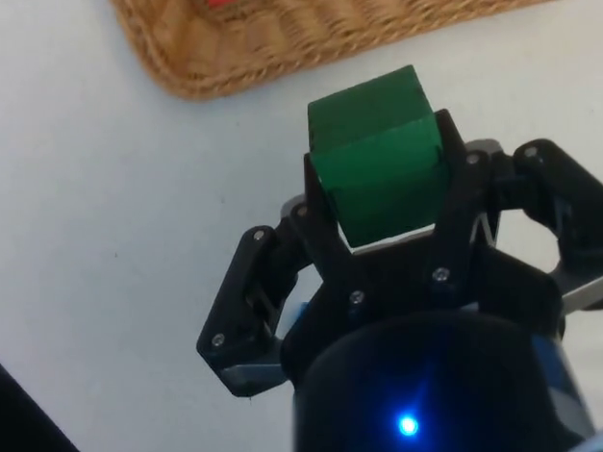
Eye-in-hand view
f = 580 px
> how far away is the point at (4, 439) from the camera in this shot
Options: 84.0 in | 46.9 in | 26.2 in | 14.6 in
26.2 in
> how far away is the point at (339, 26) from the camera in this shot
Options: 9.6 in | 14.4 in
14.4 in
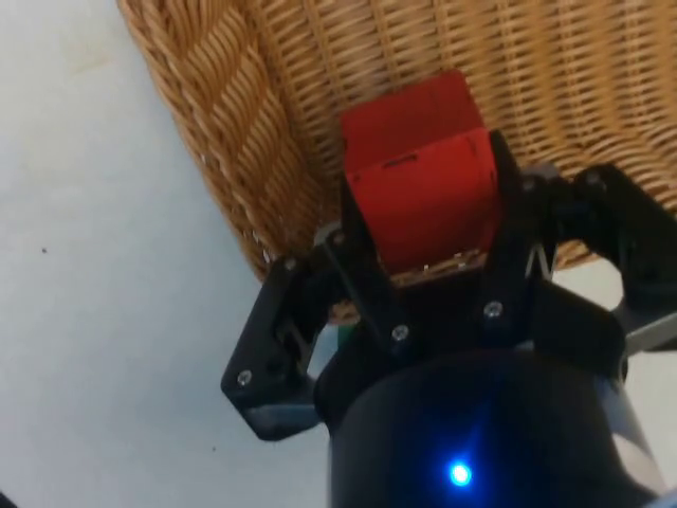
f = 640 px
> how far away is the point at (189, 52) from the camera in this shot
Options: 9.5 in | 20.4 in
9.5 in
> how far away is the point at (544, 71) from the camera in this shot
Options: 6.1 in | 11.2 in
11.2 in
